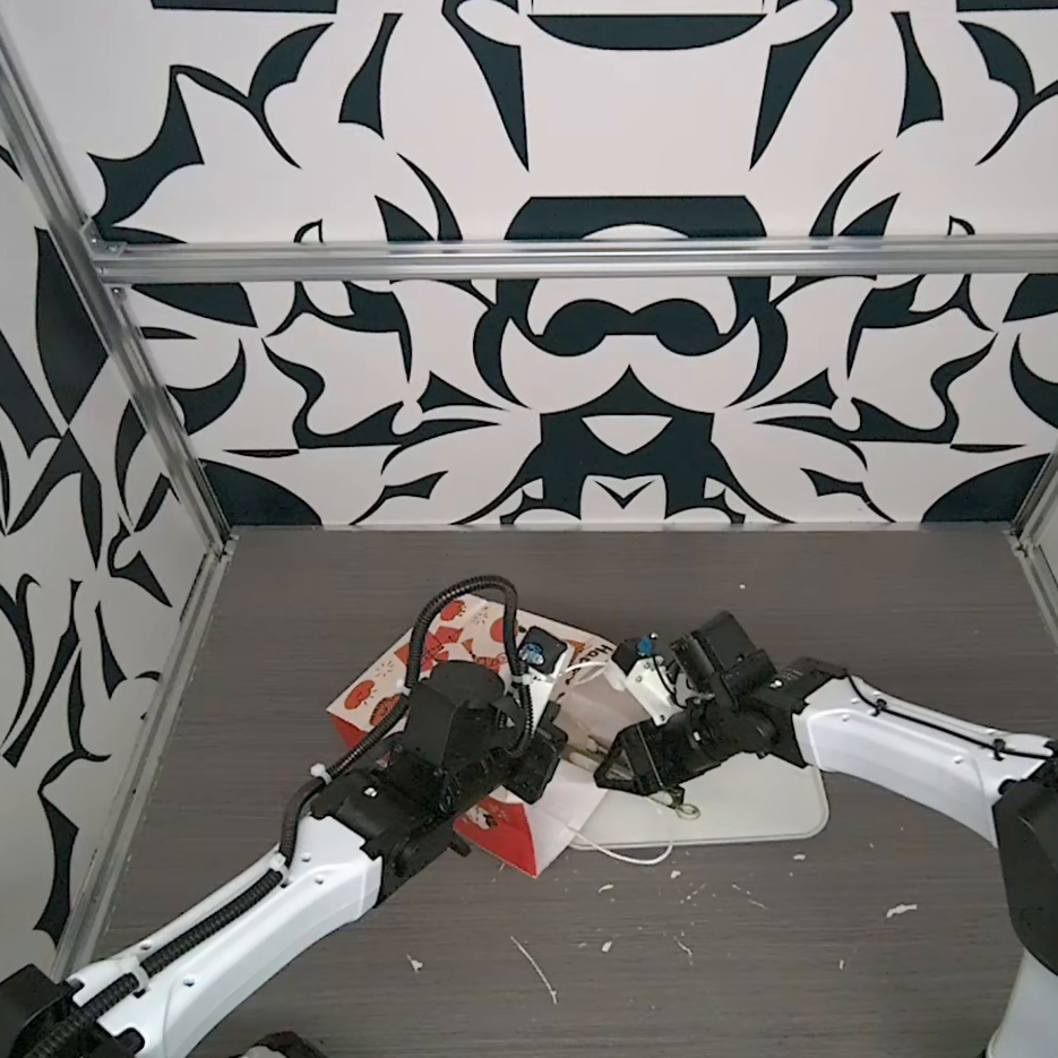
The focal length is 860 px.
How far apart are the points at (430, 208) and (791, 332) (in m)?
0.445
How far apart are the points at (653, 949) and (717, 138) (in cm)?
82.4
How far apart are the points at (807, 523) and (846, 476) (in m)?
0.090
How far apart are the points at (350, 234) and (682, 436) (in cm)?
47.7
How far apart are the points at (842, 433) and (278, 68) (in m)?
0.779
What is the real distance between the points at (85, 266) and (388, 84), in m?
0.396
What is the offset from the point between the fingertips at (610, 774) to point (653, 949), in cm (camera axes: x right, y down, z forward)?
4.3, 17.3, -1.8
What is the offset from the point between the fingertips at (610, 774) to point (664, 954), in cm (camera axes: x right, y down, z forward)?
5.4, 17.7, -1.8
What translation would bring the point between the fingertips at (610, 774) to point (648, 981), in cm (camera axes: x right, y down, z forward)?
3.7, 19.9, -3.0
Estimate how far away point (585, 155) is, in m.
0.888
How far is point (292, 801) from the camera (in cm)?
58.3
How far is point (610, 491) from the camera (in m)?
1.232
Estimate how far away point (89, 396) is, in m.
0.977
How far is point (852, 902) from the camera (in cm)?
88.6
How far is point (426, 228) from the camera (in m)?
0.946
